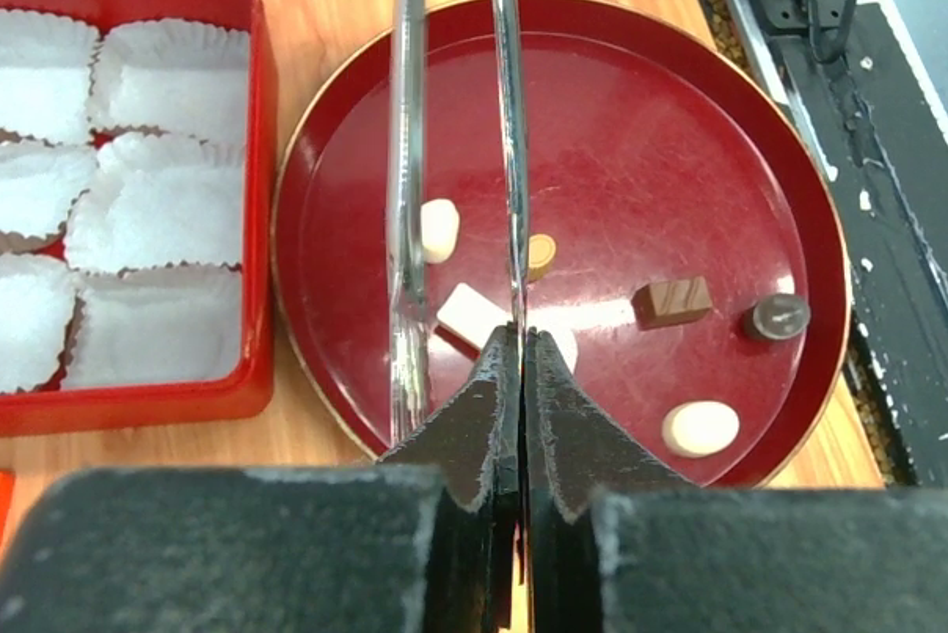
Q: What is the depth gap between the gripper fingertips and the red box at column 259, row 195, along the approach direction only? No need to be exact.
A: Roughly 0.13m
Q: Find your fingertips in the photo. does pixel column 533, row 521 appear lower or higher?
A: Lower
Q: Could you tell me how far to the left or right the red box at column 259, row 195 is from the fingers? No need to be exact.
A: 0.12m to the left
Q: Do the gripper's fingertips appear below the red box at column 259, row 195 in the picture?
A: Yes
